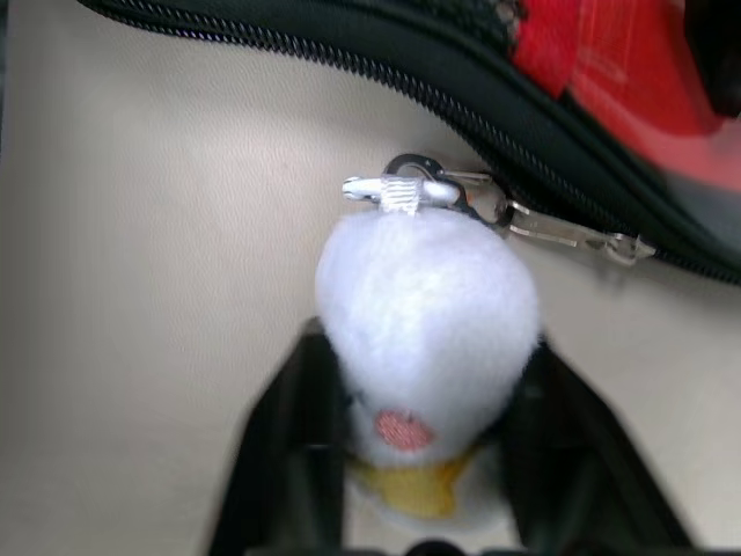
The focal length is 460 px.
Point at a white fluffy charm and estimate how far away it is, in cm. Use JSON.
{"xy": [428, 300], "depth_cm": 6.6}
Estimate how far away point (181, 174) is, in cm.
10.7
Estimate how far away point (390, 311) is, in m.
0.067
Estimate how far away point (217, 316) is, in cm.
11.3
